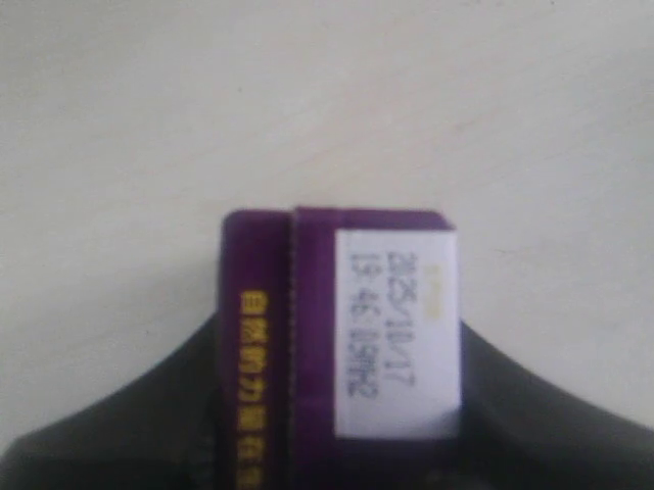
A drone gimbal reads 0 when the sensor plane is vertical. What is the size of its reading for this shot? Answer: 86 deg
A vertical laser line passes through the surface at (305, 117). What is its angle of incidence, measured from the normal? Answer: 0 deg
